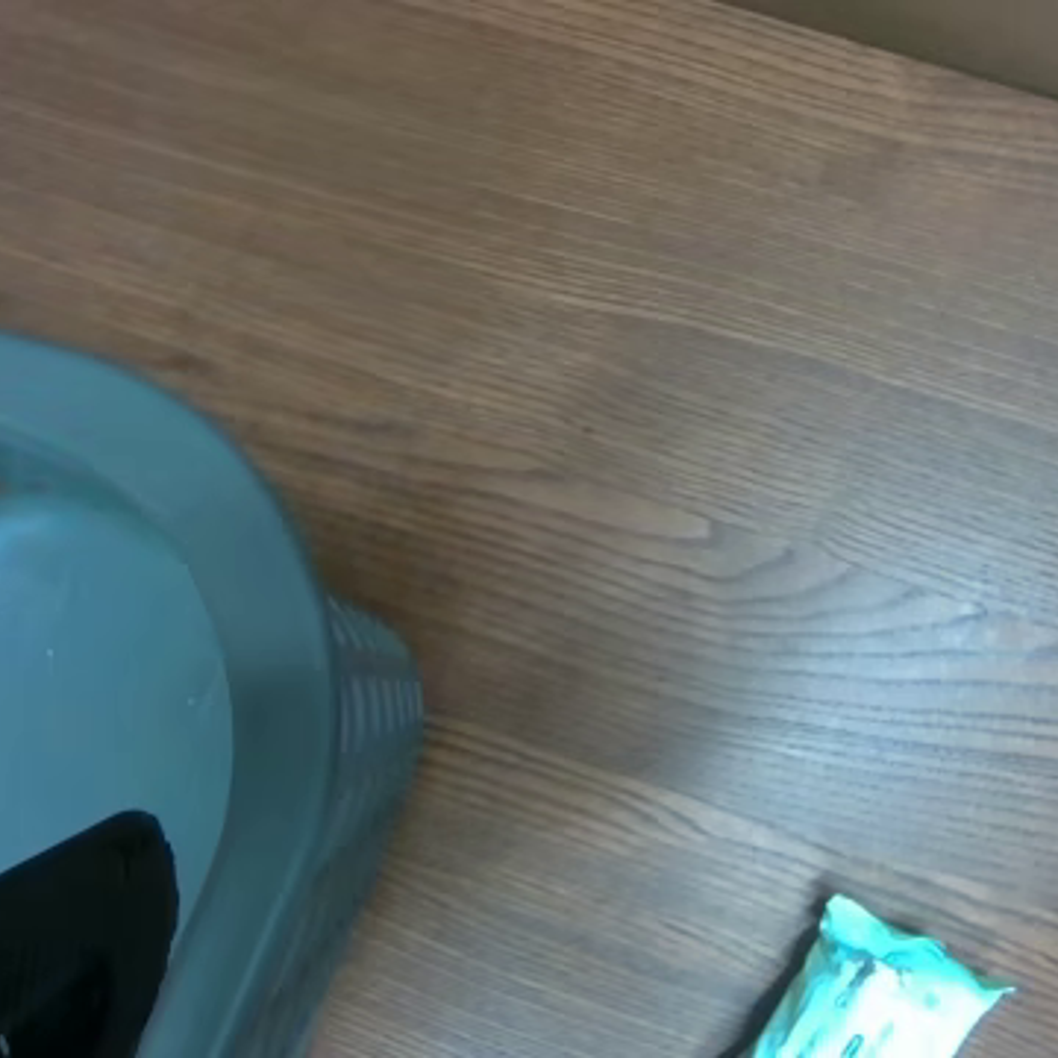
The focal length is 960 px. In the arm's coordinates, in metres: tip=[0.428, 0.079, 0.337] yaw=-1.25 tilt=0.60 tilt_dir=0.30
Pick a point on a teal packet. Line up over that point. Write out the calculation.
Teal packet: at (883, 1000)
Going straight down, the gripper lands at: (646, 715)
Error right in the picture ≈ 0.098 m
Error up in the picture ≈ -0.112 m
Picture right, in the arm's axes = (cos(yaw), sin(yaw)) = (cos(-1.25), sin(-1.25)) = (0.315, -0.949)
Picture up, in the arm's axes = (-sin(yaw), cos(yaw)) = (0.949, 0.315)
Move = error right * picture right + error up * picture up = 0.098 * (0.315, -0.949) + (-0.112) * (0.949, 0.315) = (-0.075, -0.128) m
New position = tip + move = (0.428, 0.079) + (-0.075, -0.128) = (0.353, -0.049) m
Distance to move = sqrt((-0.075)^2 + (-0.128)^2) = 0.148 m
Lined up before the move (within 0.02 m)? 0.148 >= 0.02, so no
